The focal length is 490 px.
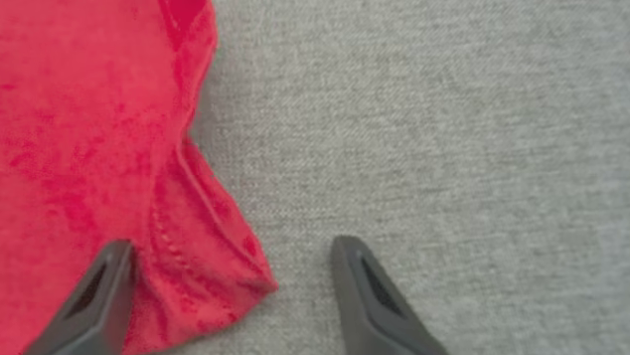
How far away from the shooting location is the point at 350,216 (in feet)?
0.330

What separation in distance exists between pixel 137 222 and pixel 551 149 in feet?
0.282

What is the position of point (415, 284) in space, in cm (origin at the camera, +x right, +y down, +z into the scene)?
(1.8, 2.0, 9.4)

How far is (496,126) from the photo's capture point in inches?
4.47

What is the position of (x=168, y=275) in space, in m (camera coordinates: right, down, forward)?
(-0.028, 0.019, 0.091)

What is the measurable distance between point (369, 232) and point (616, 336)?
0.043 m

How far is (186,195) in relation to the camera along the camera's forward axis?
0.314ft

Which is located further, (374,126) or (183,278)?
(374,126)

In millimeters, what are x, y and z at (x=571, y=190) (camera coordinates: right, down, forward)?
(48, 3, 105)

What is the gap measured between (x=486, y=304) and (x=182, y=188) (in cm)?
6.0

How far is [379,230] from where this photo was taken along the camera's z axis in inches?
3.91

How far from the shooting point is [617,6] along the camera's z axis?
0.134 meters

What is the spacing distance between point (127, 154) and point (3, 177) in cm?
2.7

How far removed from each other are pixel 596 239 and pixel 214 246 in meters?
0.070

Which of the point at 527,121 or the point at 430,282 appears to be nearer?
the point at 430,282

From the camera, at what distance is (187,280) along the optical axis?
9.1cm

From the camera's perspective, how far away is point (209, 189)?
0.323 feet

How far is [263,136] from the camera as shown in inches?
4.33

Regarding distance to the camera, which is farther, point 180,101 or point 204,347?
point 180,101

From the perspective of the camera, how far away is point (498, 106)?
11.6 cm

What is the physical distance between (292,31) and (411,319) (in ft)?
0.256
